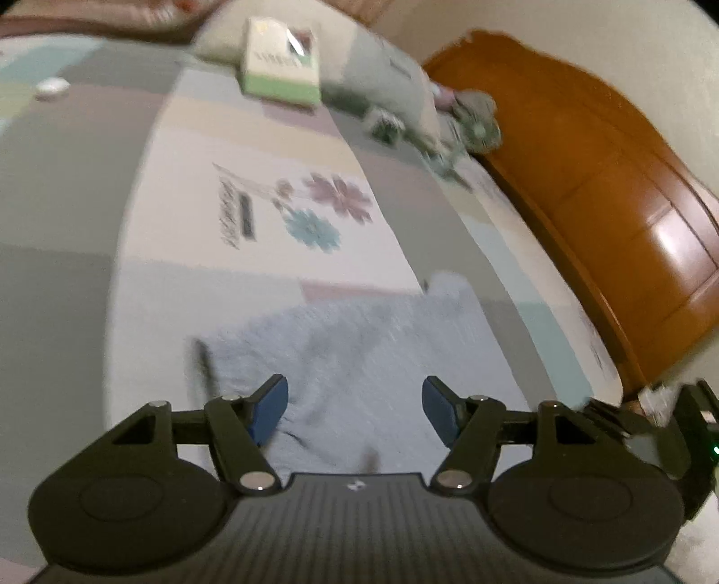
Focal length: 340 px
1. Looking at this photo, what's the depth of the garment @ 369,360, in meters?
Estimated at 0.259 meters.
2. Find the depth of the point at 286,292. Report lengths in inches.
Looks like 12.0 inches.
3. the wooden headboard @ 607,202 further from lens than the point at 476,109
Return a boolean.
False
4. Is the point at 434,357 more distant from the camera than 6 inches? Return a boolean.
True
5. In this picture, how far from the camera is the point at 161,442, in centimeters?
It's roughly 6.8 centimeters from the lens.
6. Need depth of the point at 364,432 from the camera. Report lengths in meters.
0.218 meters or so.
